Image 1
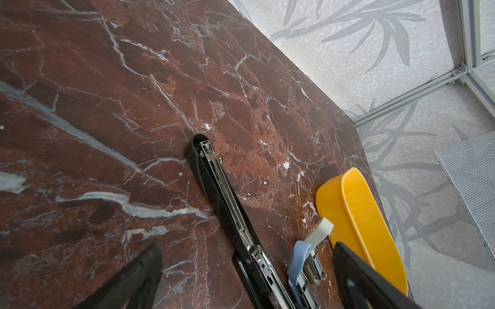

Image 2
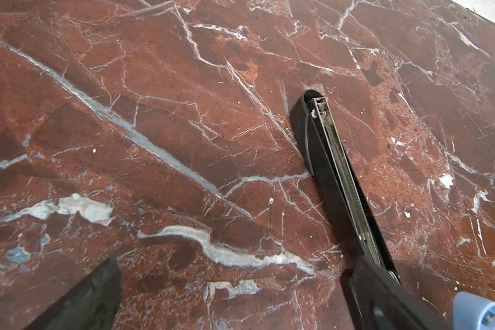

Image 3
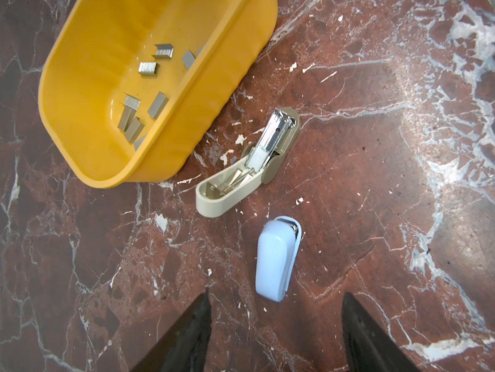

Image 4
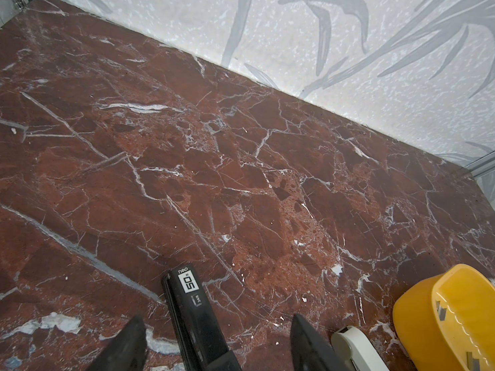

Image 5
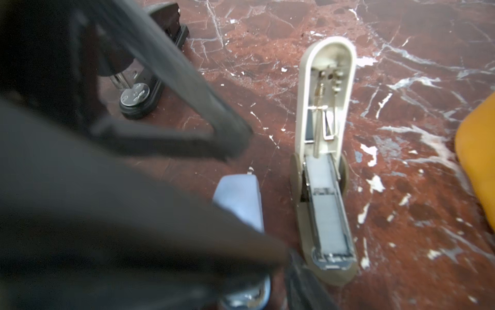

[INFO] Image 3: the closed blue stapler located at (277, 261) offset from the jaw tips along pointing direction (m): 0.052
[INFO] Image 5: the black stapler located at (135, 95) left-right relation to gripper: left
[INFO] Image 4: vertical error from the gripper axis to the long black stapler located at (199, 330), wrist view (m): down 0.091
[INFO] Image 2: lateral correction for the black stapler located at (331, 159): right
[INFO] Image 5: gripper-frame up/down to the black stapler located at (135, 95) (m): up 0.061
